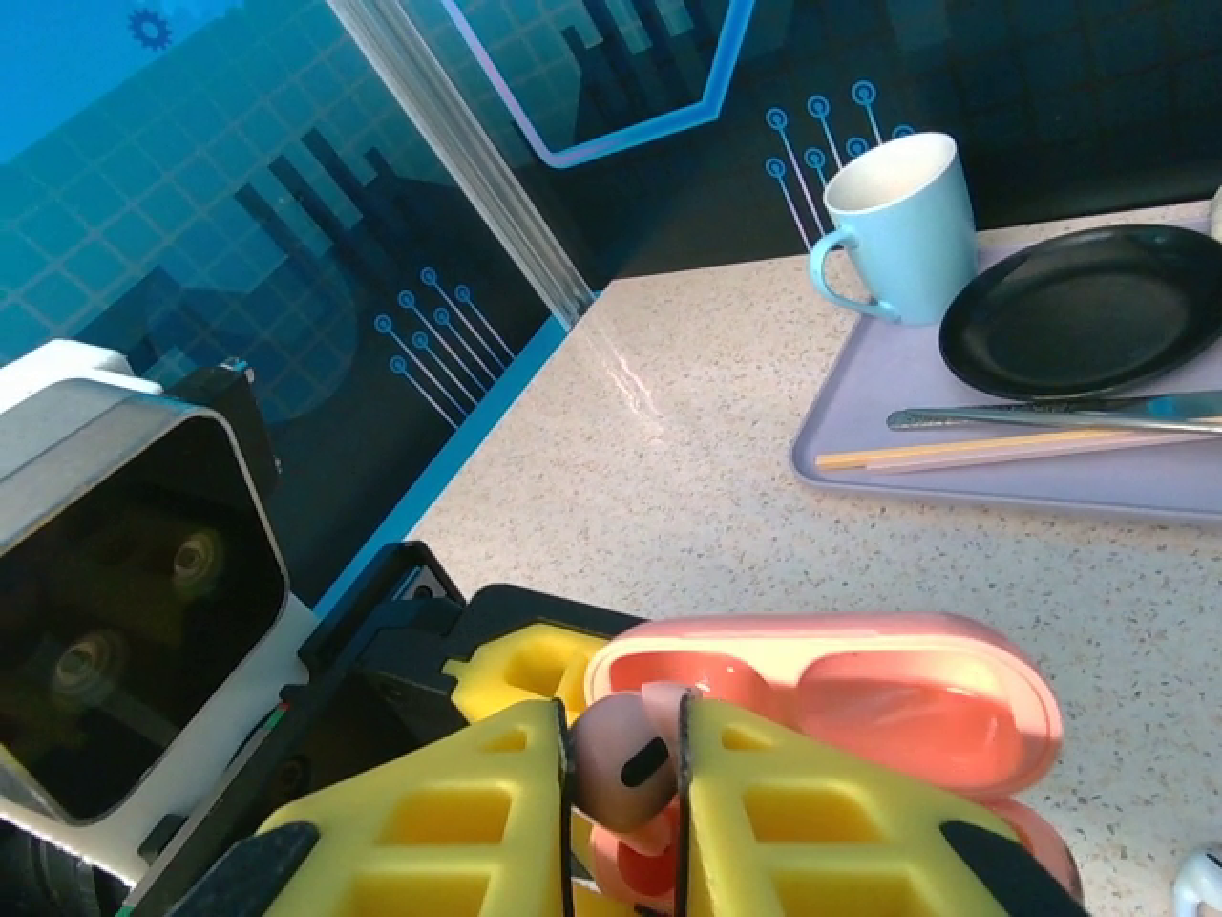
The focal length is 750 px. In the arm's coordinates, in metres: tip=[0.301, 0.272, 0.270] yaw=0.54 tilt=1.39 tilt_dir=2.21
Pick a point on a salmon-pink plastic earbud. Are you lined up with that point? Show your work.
Salmon-pink plastic earbud: pixel (621, 763)
Spot straight below the gripper: (624, 744)
Gap right in the image: about 0.004 m
Gap up in the image: about -0.008 m
Image right, in the arm's axes = (cos(yaw), sin(yaw)) = (cos(0.54), sin(0.54)) = (0.858, 0.514)
Image up, in the arm's axes = (-sin(yaw), cos(yaw)) = (-0.514, 0.858)
Move = gap right * image right + gap up * image up = 0.004 * (0.858, 0.514) + (-0.008) * (-0.514, 0.858) = (0.008, -0.005) m
New position = tip + move = (0.301, 0.272) + (0.008, -0.005) = (0.309, 0.267) m
Length of the move = sqrt(0.008^2 + (-0.005)^2) = 0.009 m
Lined up (within 0.02 m)? 0.009 < 0.02, so yes
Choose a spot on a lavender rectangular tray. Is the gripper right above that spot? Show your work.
Lavender rectangular tray: pixel (898, 392)
Spot straight below the gripper: (624, 744)
Gap right in the image: about 0.068 m
Gap up in the image: about 0.356 m
Image right, in the arm's axes = (cos(yaw), sin(yaw)) = (cos(0.54), sin(0.54)) = (0.858, 0.514)
Image up, in the arm's axes = (-sin(yaw), cos(yaw)) = (-0.514, 0.858)
Move = gap right * image right + gap up * image up = 0.068 * (0.858, 0.514) + 0.356 * (-0.514, 0.858) = (-0.125, 0.340) m
New position = tip + move = (0.301, 0.272) + (-0.125, 0.340) = (0.176, 0.612) m
Length of the move = sqrt((-0.125)^2 + 0.340^2) = 0.362 m
Lined up (within 0.02 m)? 0.362 >= 0.02, so no
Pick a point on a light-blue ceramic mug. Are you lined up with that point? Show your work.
Light-blue ceramic mug: pixel (898, 228)
Spot straight below the gripper: (624, 744)
Gap right in the image: about 0.107 m
Gap up in the image: about 0.396 m
Image right, in the arm's axes = (cos(yaw), sin(yaw)) = (cos(0.54), sin(0.54)) = (0.858, 0.514)
Image up, in the arm's axes = (-sin(yaw), cos(yaw)) = (-0.514, 0.858)
Move = gap right * image right + gap up * image up = 0.107 * (0.858, 0.514) + 0.396 * (-0.514, 0.858) = (-0.112, 0.395) m
New position = tip + move = (0.301, 0.272) + (-0.112, 0.395) = (0.189, 0.667) m
Length of the move = sqrt((-0.112)^2 + 0.395^2) = 0.411 m
Lined up (within 0.02 m)? 0.411 >= 0.02, so no
